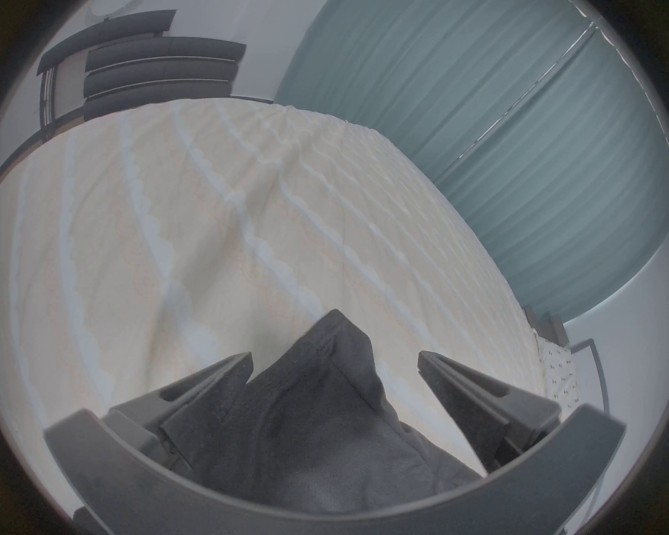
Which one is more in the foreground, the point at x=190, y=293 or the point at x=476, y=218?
The point at x=190, y=293.
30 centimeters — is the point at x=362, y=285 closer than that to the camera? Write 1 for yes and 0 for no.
1
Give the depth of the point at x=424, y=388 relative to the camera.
15.2 centimeters.
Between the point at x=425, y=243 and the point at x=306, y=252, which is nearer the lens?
The point at x=306, y=252.
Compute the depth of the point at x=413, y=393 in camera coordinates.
14.2 centimeters.
